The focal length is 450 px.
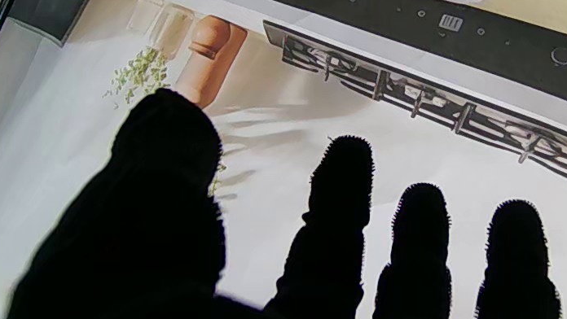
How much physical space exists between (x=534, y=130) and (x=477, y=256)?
0.142m

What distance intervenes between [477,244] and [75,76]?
68.0 centimetres

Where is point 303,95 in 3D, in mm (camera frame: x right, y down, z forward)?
(28, -82, 571)

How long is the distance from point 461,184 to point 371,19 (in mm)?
232

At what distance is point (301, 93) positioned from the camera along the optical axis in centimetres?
57.2

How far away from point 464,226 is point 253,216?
257 millimetres

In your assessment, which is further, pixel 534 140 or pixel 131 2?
pixel 131 2

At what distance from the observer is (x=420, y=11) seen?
0.501 m

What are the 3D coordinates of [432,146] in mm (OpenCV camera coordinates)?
(168, -14, 479)

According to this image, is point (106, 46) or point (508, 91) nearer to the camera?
point (508, 91)

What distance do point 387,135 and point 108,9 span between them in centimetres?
53.4

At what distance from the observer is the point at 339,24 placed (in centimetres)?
54.9

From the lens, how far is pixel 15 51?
2.919ft

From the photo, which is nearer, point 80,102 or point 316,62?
point 316,62

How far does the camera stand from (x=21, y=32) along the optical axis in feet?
2.918

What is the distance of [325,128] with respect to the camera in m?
0.552

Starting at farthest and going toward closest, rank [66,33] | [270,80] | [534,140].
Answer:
[66,33], [270,80], [534,140]

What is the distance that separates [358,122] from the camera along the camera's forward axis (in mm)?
531

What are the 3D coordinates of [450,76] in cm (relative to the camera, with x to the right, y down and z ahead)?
(18.9, -9.3, 47.3)

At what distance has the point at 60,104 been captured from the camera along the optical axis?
2.633 ft

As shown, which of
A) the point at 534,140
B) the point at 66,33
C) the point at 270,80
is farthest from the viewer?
the point at 66,33

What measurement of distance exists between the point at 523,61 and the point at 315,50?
0.252 meters

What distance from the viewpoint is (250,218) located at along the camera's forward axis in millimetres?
578
